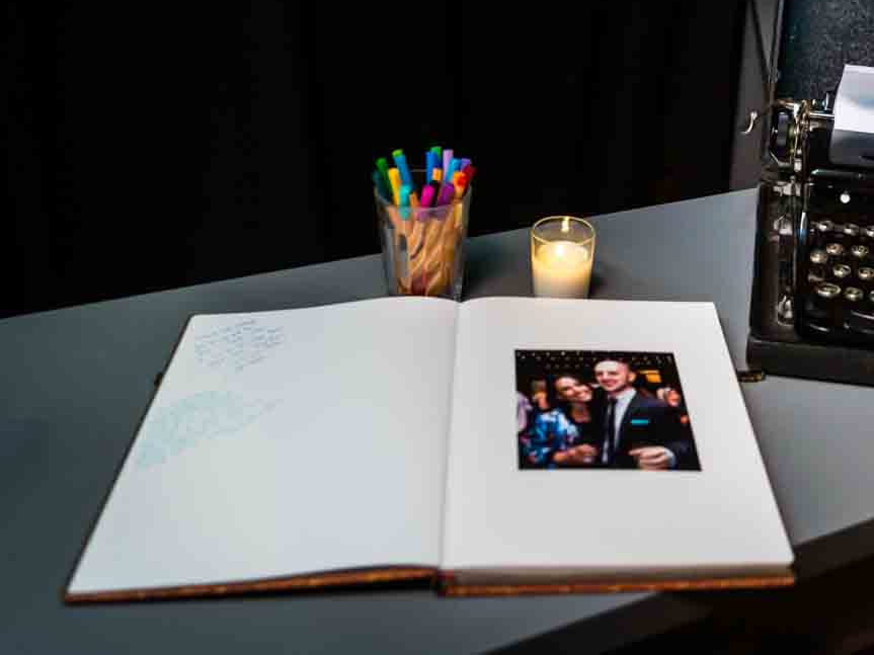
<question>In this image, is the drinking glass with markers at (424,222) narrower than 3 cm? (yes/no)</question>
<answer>no</answer>
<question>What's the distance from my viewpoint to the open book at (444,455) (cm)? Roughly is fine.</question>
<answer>roughly 123 cm</answer>
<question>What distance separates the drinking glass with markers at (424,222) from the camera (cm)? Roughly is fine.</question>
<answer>roughly 139 cm</answer>
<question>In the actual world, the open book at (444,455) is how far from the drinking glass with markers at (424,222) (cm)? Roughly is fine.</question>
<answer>roughly 24 cm</answer>
